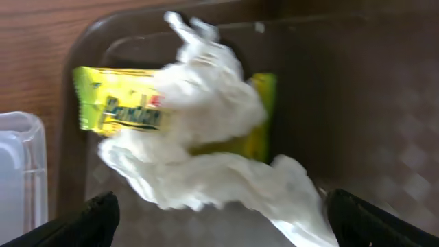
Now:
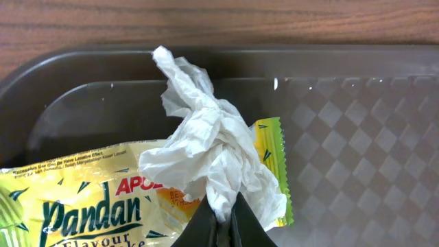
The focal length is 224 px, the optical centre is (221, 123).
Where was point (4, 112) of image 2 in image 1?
[86, 54]
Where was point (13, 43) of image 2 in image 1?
[94, 16]
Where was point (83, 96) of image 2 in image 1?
[129, 45]
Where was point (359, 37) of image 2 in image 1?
out of view
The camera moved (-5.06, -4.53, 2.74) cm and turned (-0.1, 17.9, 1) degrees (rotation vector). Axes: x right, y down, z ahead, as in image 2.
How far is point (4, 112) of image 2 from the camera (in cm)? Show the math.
Same point in image 1: (86, 54)
Lens distortion: small
With the camera's turn undone = (86, 54) rotated by (0.1, -17.9, -1) degrees = (-38, 36)
Shift in y = 36 - 112 = -76 px
Pixels from centre = 36 - 123 = -87 px
Depth = (focal length × move down - pixels from centre × move ahead) / shift = (224 × (-4.53) - (-87) × 2.74) / (-76) = (-1014.72 - (-238.38)) / (-76) = -776.34 / (-76) = 10.2 cm
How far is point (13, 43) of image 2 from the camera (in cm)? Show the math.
Same point in image 1: (94, 16)
Lens distortion: small
With the camera's turn undone = (94, 16) rotated by (0.1, -17.9, -1) degrees = (-26, -12)
Shift in y = -12 - 43 = -55 px
Pixels from centre = -12 - 123 = -135 px
Depth = (focal length × move down - pixels from centre × move ahead) / shift = (224 × (-4.53) - (-135) × 2.74) / (-55) = (-1014.72 - (-369.9)) / (-55) = -644.82 / (-55) = 11.7 cm
